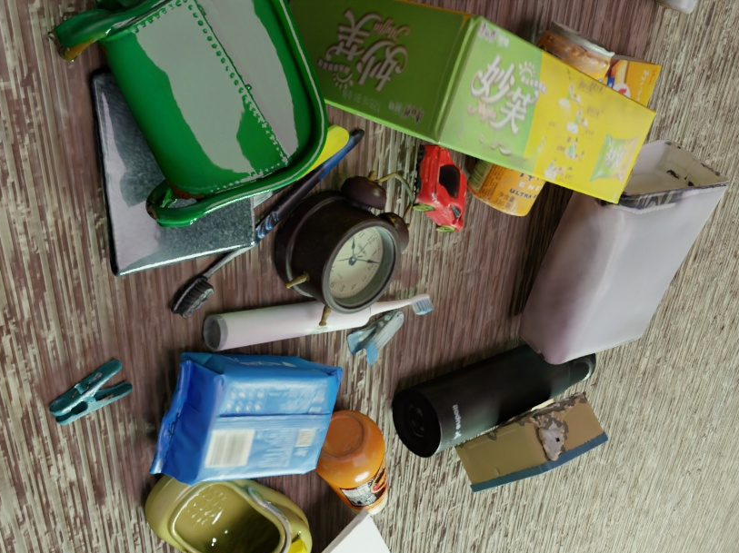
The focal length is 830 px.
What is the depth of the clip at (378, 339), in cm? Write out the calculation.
Edge pixels: (403, 312), (366, 361)
True size ≈ 5.3 cm
Apparent size = √((403 − 366)² + (361 − 312)²) = 61 px
Depth = focal length × true size ÷ apparent size = 830 × 5.3 ÷ 61 = 72.1 cm
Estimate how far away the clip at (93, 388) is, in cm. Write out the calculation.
Edge pixels: (48, 407), (121, 367)
True size ≈ 5.6 cm
Apparent size = √((121 − 48)² + (407 − 367)²) = 83 px
Depth = focal length × true size ÷ apparent size = 830 × 5.6 ÷ 83 = 56.0 cm
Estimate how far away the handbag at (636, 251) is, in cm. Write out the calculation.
Edge pixels: (675, 144), (549, 363)
True size ≈ 24.3 cm
Apparent size = √((675 − 549)² + (363 − 144)²) = 253 px
Depth = focal length × true size ÷ apparent size = 830 × 24.3 ÷ 253 = 79.7 cm
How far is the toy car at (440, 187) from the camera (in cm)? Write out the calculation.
Edge pixels: (445, 148), (437, 229)
True size ≈ 6.4 cm
Apparent size = √((445 − 437)² + (229 − 148)²) = 81 px
Depth = focal length × true size ÷ apparent size = 830 × 6.4 ÷ 81 = 65.6 cm
